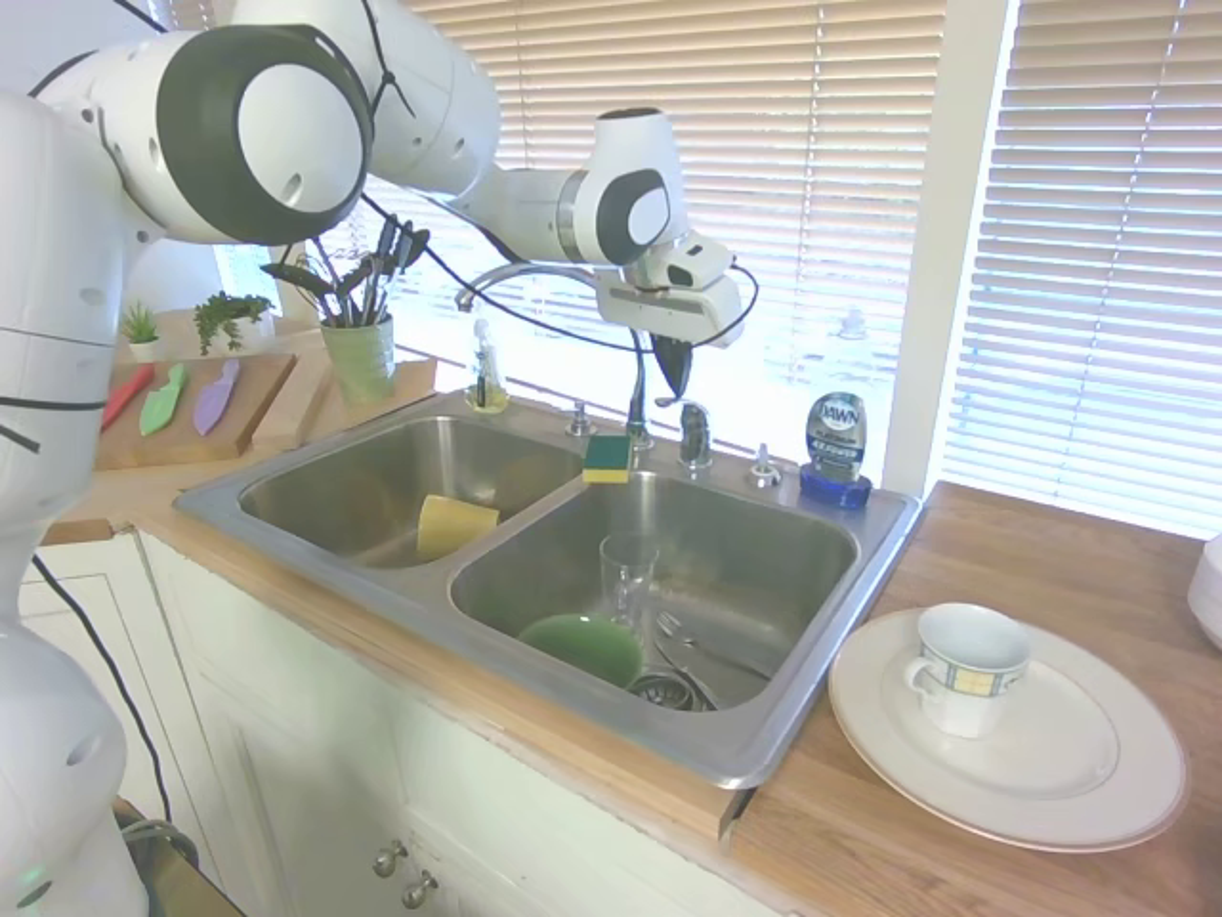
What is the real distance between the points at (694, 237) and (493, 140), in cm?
33.0
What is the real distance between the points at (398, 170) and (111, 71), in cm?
18.1
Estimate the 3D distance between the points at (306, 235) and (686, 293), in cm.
48.0
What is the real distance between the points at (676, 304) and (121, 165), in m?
0.566
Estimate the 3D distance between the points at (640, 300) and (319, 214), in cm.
53.0
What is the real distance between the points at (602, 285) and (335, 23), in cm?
50.4
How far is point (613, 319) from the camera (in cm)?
92.7
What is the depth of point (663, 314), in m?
0.858
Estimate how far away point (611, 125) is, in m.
0.719
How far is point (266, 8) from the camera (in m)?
0.415
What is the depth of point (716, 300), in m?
0.790
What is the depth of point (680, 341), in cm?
87.6
